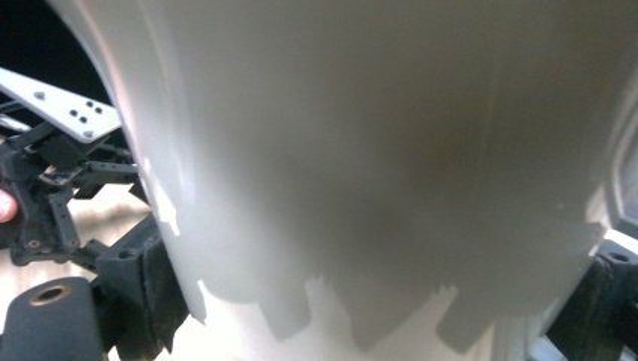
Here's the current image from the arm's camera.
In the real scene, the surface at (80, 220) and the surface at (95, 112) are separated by 0.109 m, point to point.
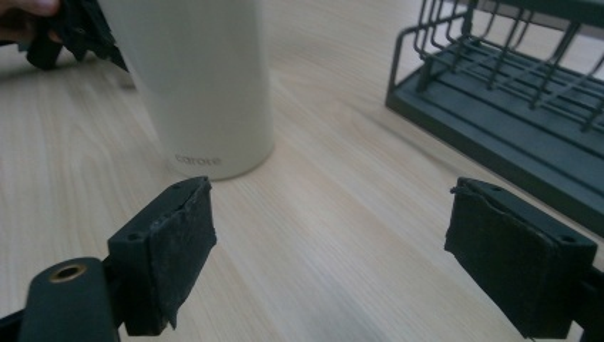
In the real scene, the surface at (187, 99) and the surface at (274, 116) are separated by 0.102 m, point to point.
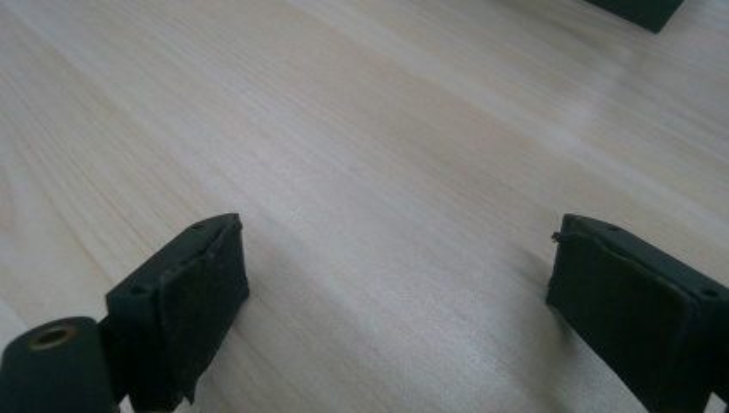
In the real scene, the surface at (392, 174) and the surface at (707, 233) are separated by 0.096 m, point to point.
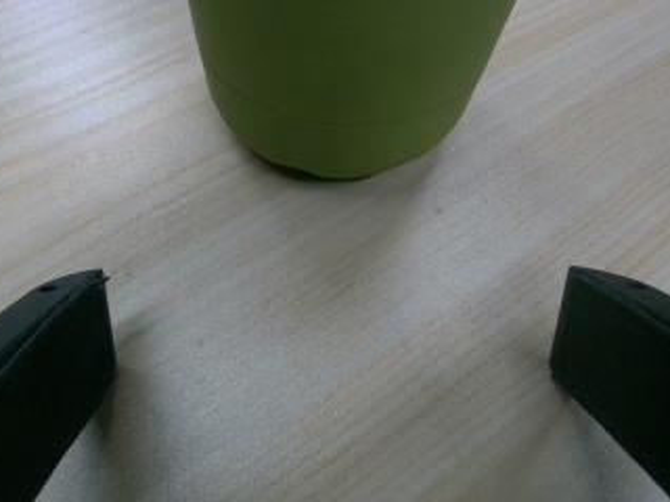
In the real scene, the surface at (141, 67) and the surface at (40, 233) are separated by 0.060 m, point to point.
